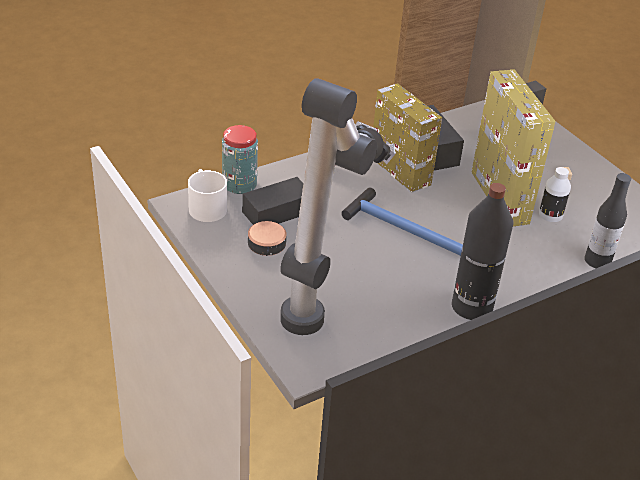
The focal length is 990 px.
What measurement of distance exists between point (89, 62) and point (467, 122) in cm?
238.0

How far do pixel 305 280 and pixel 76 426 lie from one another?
4.250 feet

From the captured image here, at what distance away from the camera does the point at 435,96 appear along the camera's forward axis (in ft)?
13.482

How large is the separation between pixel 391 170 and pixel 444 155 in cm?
13.7

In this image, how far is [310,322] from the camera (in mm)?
1967

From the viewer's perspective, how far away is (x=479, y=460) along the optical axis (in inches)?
83.33

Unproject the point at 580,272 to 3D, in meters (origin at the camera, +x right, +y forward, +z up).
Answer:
(0.574, 2.182, -0.072)

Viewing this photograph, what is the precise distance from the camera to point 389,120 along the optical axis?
7.702ft

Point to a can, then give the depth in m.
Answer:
(267,238), 2.156 m

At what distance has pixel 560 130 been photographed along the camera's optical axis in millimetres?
2618

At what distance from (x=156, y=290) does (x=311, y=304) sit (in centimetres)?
32.2

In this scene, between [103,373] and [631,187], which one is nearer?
[631,187]

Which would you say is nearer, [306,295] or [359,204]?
[306,295]

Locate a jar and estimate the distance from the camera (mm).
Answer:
(240, 158), 2256 mm

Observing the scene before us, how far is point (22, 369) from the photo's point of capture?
3045 mm

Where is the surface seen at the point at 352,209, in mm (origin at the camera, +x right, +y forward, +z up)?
(74, 2269, 70)

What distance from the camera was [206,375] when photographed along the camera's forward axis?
1888mm

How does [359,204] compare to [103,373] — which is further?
[103,373]

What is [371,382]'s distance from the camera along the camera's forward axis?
1712mm
